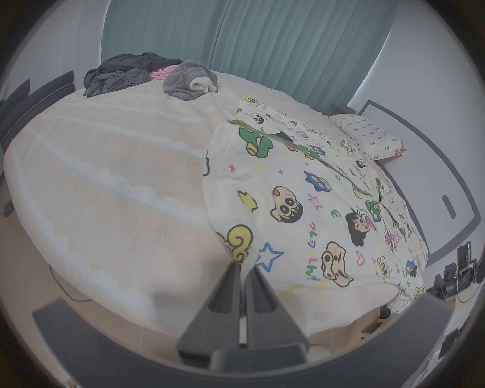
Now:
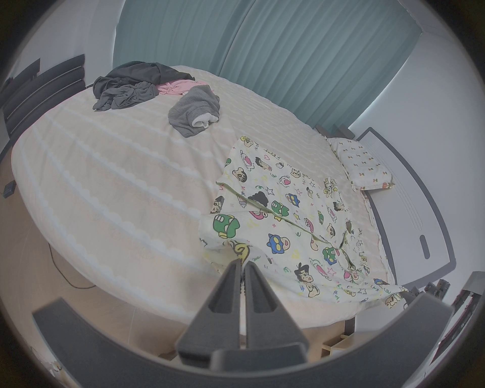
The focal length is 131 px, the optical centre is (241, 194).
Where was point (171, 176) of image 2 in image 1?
[168, 123]
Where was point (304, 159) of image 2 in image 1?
[315, 126]
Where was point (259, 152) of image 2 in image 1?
[268, 111]
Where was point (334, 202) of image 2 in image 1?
[356, 161]
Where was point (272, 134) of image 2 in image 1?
[276, 104]
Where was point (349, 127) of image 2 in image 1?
[348, 104]
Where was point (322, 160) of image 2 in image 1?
[331, 130]
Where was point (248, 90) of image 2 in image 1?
[241, 78]
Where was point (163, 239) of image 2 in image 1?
[151, 185]
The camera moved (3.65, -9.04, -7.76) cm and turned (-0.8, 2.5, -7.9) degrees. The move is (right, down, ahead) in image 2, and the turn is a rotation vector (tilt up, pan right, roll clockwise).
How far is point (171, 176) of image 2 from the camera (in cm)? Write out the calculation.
Match in image 1: (168, 123)
Lens distortion: too large to triangulate
Depth ≈ 24.2 cm
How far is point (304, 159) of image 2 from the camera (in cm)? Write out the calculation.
Match in image 1: (315, 126)
Lens distortion: too large to triangulate
Depth ≈ 55.6 cm
